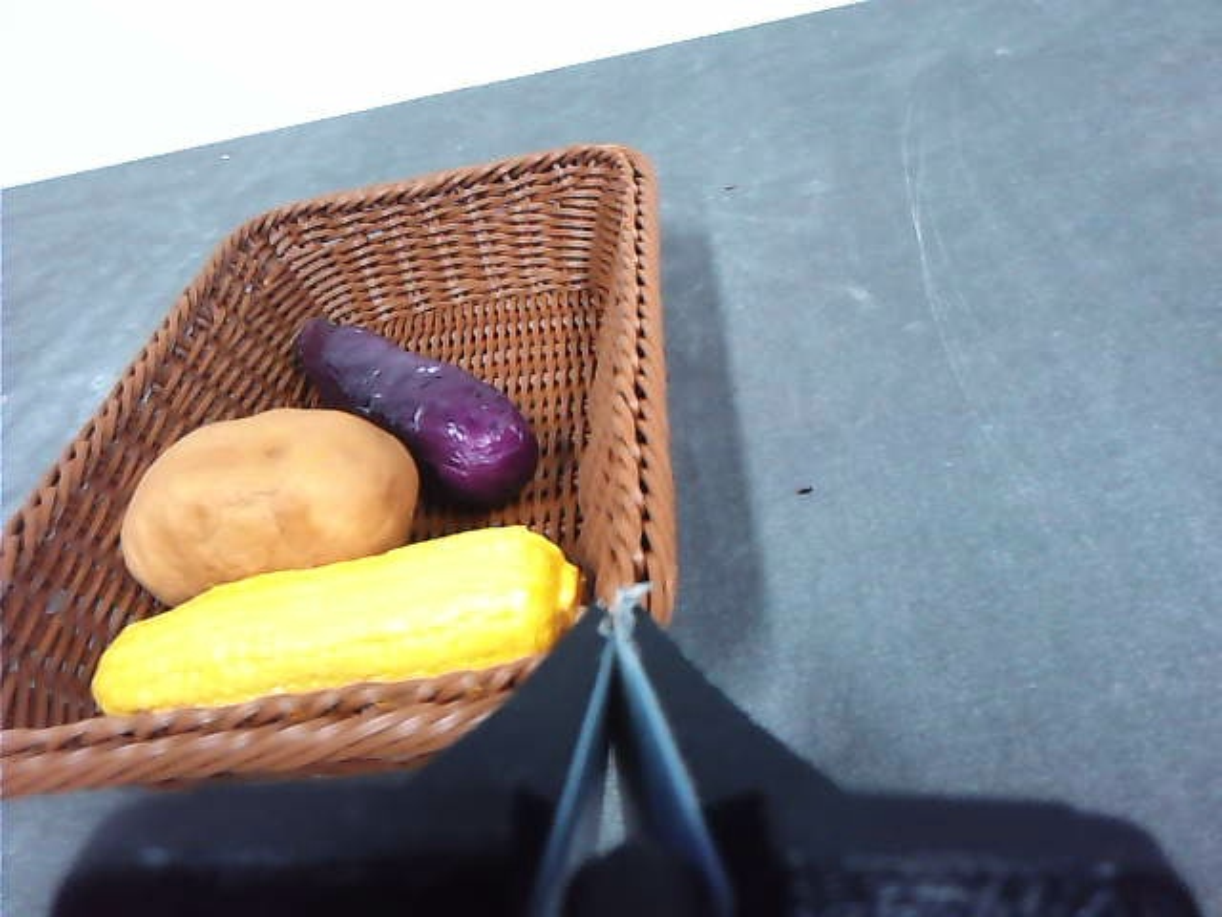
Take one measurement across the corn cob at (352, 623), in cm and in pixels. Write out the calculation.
Real size ≈ 12.9 cm
Edges: (96, 671), (578, 581)
Apparent size = √((578 - 96)² + (671 - 581)²) = 490 px
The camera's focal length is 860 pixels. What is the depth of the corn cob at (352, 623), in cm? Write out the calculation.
Distance = focal length × real size / apparent size = 860 × 12.9 / 490 = 22.6 cm
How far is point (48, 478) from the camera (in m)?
0.266
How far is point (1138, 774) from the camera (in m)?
0.204
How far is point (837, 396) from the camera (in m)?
0.324
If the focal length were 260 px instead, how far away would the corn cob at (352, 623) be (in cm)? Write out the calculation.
Distance = focal length × real size / apparent size = 260 × 12.9 / 490 = 6.8 cm
